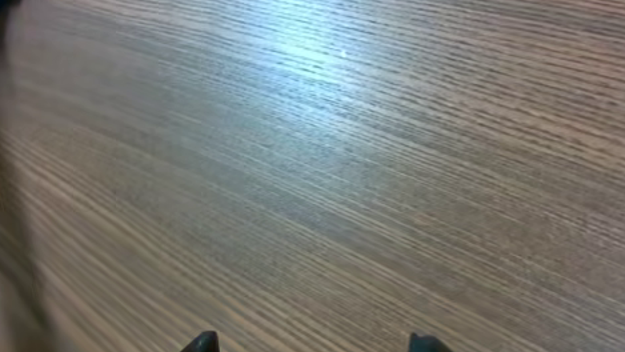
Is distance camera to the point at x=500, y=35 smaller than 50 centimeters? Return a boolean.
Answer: true
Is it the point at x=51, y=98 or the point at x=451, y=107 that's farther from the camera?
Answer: the point at x=51, y=98
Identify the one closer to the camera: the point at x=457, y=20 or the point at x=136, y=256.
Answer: the point at x=457, y=20
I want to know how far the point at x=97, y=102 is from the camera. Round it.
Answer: around 33 centimeters
